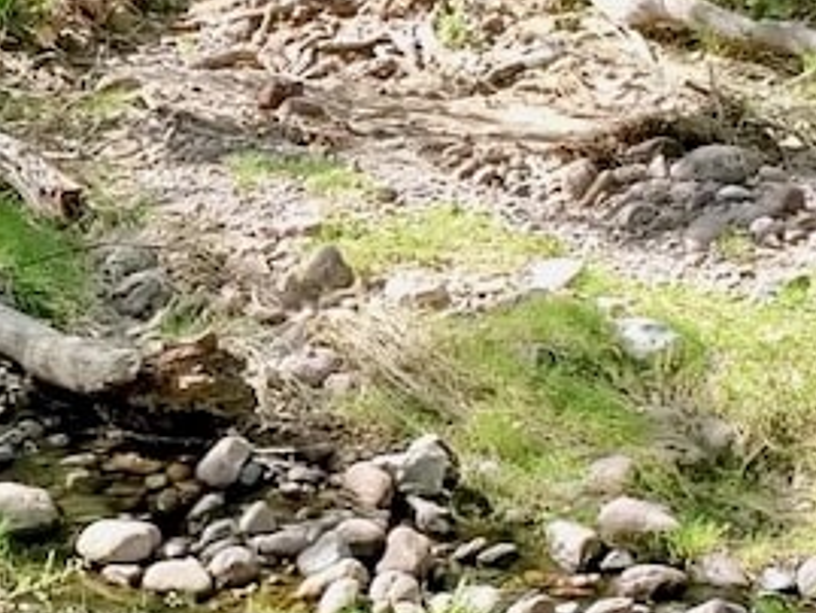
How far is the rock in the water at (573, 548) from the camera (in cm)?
422.7
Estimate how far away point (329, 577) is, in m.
4.125
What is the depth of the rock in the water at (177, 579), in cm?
412.9
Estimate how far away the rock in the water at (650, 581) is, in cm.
406.2
